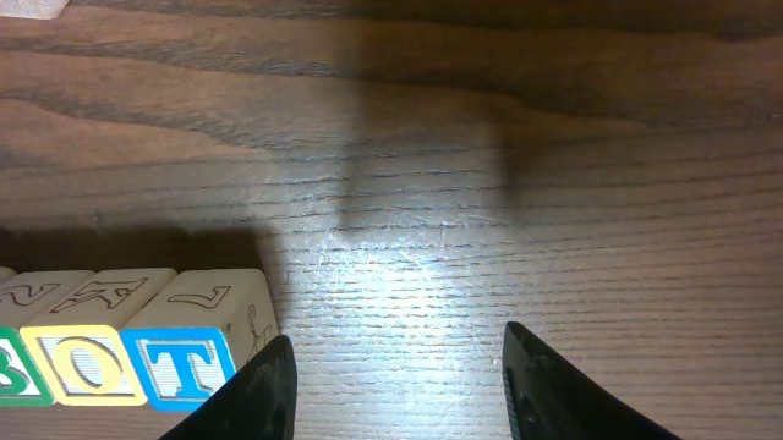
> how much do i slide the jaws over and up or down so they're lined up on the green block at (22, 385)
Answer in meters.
left: 0.108, then down: 0.023
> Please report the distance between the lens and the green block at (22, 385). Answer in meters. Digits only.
0.117
